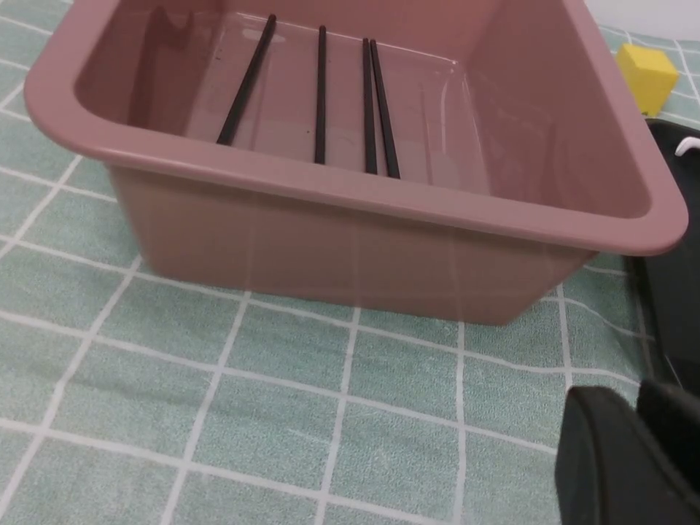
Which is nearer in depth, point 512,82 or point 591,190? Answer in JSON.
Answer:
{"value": "point 591,190"}
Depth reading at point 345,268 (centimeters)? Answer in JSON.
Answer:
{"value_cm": 26.0}
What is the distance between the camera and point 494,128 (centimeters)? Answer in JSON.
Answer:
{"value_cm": 40.1}
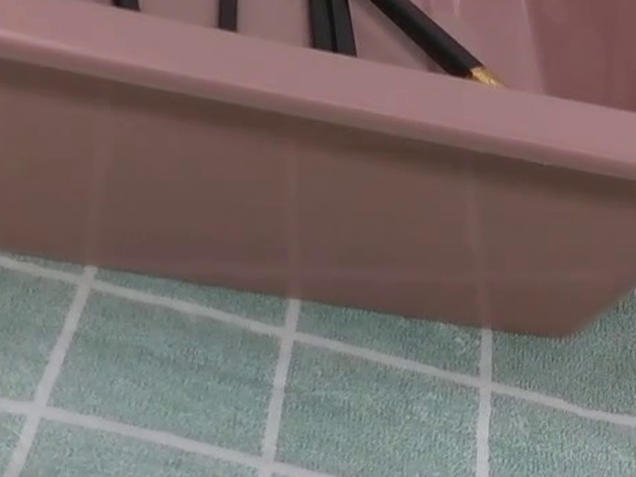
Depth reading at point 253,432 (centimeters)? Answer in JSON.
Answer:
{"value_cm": 26.2}
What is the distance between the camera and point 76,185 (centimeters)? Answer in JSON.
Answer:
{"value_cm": 25.0}
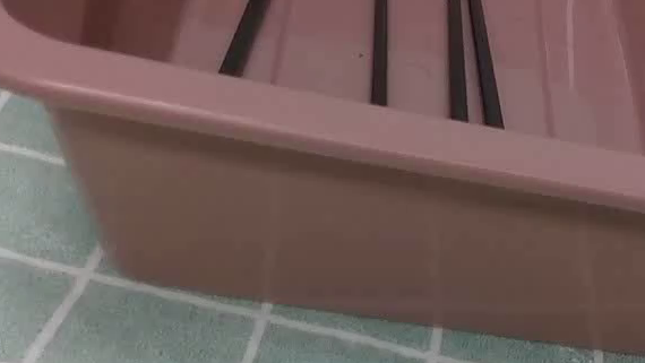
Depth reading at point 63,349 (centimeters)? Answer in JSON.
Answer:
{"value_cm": 26.3}
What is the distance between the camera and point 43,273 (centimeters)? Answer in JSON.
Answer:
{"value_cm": 28.1}
